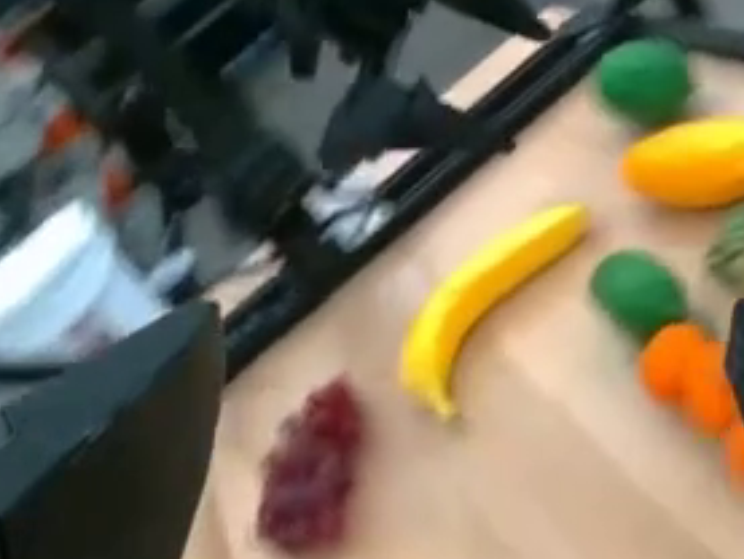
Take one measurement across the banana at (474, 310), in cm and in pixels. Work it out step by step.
True size ≈ 16.6 cm
Edge pixels: (414, 395), (545, 211)
Apparent size = sqrt((545 - 414)^2 + (395 - 211)^2) = 226 px
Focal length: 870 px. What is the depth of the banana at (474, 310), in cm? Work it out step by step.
Distance from the camera = focal length * true size / apparent size = 870 * 16.6 / 226 = 63.9 cm
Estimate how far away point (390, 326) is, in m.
0.701
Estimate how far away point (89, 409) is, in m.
0.074
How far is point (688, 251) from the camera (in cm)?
56.8
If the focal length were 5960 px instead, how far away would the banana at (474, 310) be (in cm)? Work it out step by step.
Distance from the camera = focal length * true size / apparent size = 5960 * 16.6 / 226 = 437.8 cm
